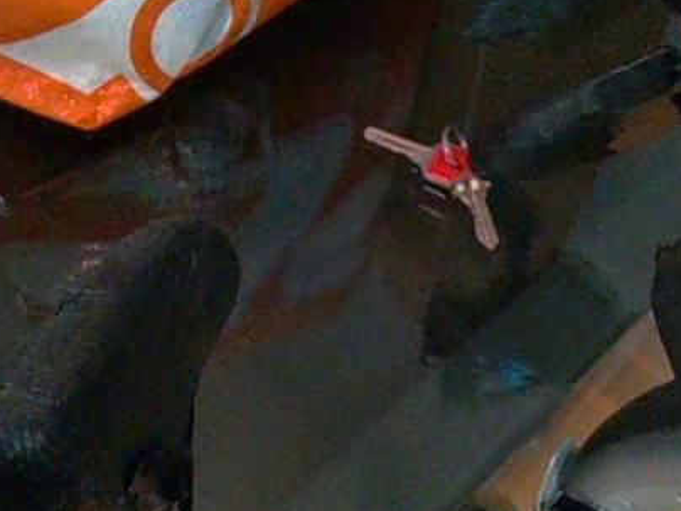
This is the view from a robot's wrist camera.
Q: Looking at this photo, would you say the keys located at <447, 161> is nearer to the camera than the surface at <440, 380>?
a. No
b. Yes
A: a.
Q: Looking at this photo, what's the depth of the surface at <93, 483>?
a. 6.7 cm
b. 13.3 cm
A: a.
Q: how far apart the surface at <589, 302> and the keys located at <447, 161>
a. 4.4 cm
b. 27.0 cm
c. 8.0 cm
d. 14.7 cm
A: c.
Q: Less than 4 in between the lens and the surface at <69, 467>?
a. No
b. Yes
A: b.
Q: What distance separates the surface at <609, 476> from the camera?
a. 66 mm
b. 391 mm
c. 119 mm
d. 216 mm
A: b.
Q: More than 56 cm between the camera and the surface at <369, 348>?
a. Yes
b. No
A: b.
